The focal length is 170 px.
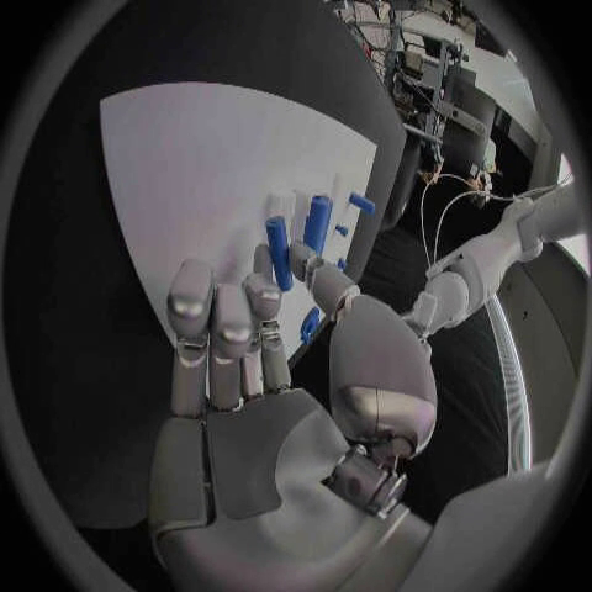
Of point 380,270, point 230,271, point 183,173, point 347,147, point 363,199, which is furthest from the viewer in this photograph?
point 380,270

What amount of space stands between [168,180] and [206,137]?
3.0cm

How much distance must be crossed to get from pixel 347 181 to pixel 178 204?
235 mm

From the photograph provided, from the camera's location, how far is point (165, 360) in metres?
0.120

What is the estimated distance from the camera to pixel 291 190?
0.151 m

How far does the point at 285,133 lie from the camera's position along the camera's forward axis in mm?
112

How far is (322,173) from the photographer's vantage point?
17.3 cm

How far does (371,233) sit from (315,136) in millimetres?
521

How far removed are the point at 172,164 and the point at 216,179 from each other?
0.031m

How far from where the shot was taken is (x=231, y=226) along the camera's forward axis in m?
0.119

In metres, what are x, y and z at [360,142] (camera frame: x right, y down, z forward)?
(0.109, -0.196, 0.207)

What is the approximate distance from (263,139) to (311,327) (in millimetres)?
320

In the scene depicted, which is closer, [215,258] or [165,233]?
[165,233]

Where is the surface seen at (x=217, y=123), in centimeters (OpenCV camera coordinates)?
(-4.5, -8.3, 7.4)

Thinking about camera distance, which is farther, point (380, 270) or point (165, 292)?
point (380, 270)

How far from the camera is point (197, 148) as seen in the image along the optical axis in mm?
73

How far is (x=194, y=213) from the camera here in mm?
92

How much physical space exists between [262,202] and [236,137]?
0.165ft

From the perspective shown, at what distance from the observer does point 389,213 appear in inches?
49.55

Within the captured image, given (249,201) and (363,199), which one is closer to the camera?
(249,201)

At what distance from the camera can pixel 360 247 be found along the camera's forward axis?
0.512m

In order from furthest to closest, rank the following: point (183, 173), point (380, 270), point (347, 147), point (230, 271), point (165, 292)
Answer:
1. point (380, 270)
2. point (347, 147)
3. point (230, 271)
4. point (165, 292)
5. point (183, 173)

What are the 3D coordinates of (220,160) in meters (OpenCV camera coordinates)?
(-0.046, -0.070, 0.088)
